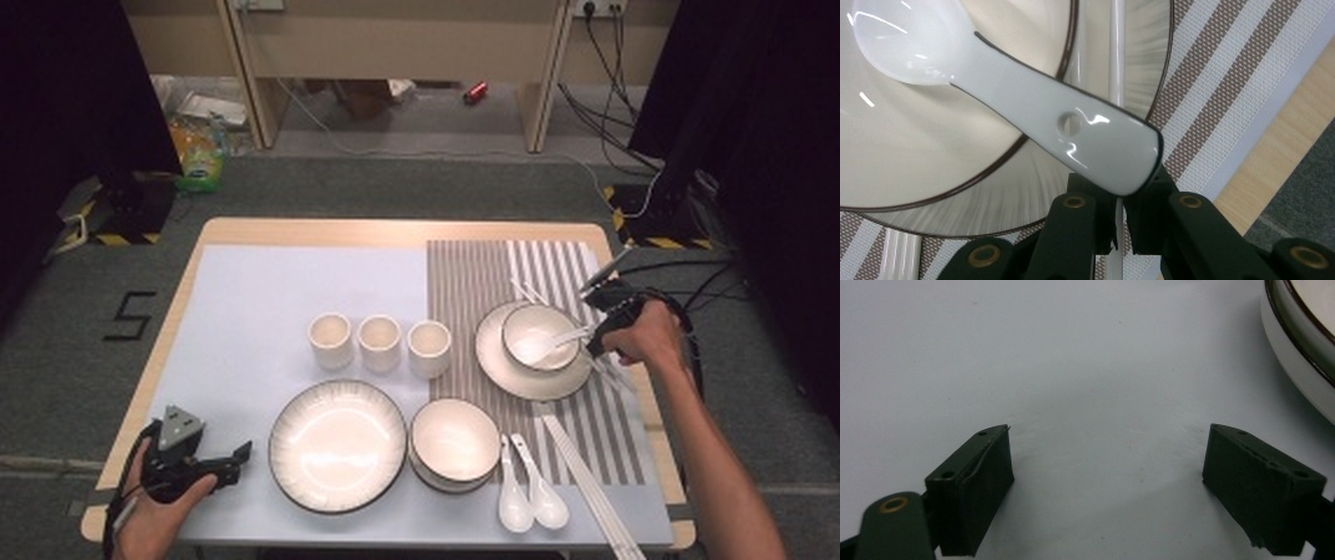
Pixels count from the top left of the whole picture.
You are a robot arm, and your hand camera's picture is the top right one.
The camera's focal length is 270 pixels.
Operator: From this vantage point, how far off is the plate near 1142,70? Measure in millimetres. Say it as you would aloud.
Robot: One hundred seventeen millimetres.
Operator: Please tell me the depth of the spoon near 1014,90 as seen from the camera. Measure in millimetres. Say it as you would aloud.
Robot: Fifty-eight millimetres.
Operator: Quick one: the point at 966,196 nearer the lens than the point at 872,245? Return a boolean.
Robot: True
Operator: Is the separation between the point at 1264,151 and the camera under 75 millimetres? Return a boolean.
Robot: False
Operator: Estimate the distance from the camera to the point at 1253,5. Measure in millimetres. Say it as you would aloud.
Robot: One hundred thirty-five millimetres.
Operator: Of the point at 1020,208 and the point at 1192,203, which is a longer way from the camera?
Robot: The point at 1020,208.
